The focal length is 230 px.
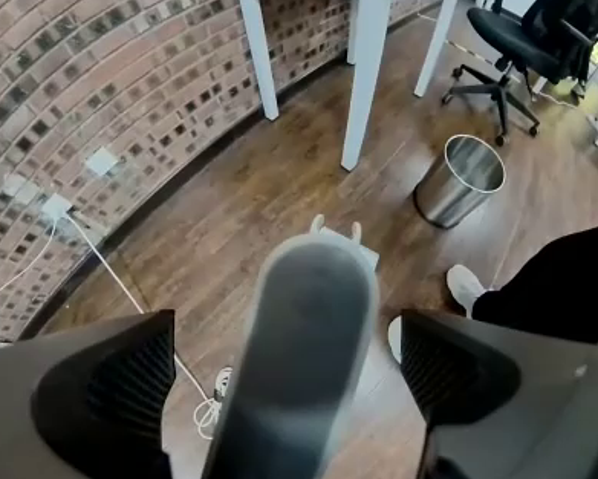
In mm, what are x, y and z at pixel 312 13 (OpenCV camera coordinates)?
(82, -1088, 803)

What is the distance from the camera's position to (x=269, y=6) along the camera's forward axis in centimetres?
64.1

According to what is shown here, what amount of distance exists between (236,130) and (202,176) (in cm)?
28.8

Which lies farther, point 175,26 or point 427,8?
point 427,8

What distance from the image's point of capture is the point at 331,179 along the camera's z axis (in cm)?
98.4

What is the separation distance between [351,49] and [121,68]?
4.315ft

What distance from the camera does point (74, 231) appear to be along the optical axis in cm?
70.3

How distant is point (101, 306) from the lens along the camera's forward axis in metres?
0.843

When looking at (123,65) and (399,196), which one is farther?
(399,196)

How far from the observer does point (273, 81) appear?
0.908 m

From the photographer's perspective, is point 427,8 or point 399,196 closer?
point 399,196

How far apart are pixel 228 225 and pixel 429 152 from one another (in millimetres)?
1008

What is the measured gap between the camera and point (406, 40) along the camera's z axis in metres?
1.353

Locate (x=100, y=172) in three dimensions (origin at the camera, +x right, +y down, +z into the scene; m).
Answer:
(-0.725, -0.221, 0.652)

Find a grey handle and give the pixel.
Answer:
[312, 309]

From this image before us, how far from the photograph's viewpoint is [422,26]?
4.753ft

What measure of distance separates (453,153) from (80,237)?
154.8cm

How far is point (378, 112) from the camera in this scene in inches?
43.27
